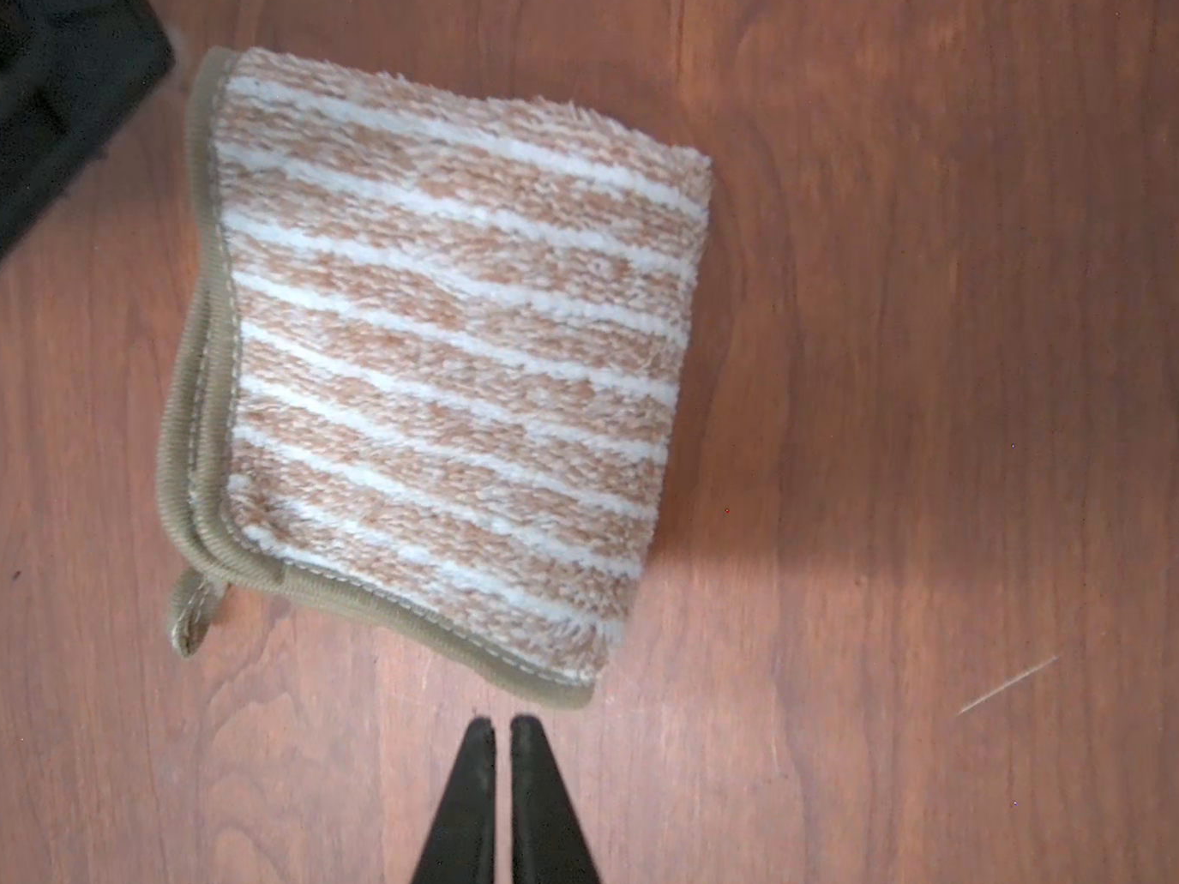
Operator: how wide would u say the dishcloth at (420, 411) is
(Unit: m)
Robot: 0.143 m
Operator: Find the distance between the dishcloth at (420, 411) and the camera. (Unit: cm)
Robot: 15.5 cm
